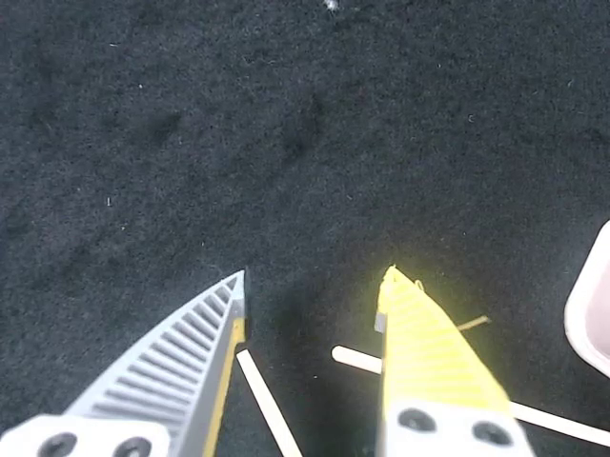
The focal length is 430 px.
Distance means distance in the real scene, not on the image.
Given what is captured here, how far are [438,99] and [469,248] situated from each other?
6.7 centimetres

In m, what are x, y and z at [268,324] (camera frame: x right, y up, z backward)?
(-0.010, -0.038, -0.162)

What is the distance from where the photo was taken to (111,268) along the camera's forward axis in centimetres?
15.7

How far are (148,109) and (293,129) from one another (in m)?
0.057

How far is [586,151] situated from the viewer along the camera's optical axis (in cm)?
19.8

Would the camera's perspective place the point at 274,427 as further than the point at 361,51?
No

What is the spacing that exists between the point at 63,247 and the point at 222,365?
9.3 cm

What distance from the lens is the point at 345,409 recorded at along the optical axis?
16.0 centimetres

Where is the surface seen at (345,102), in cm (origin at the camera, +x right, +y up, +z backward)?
(2.2, 5.1, -18.4)

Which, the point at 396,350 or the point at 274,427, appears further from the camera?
the point at 274,427

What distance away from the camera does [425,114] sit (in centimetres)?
18.9

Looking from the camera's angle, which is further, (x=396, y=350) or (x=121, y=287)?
(x=121, y=287)

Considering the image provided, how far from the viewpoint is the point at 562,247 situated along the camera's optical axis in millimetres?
187

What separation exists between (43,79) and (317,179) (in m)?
0.112

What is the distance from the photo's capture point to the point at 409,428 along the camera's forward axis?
0.076 metres

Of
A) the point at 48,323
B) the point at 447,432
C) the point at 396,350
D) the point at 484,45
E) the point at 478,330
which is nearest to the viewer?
the point at 447,432

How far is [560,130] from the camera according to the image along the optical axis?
19.8 centimetres

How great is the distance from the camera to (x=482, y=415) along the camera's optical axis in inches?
3.05

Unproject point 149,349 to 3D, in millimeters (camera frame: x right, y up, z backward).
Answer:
(-31, -27, -92)

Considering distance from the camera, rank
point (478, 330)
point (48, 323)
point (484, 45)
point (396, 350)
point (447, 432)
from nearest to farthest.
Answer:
1. point (447, 432)
2. point (396, 350)
3. point (48, 323)
4. point (478, 330)
5. point (484, 45)

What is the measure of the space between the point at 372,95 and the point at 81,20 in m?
0.122

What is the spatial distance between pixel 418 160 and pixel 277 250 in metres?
0.072

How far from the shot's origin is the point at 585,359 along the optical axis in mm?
176
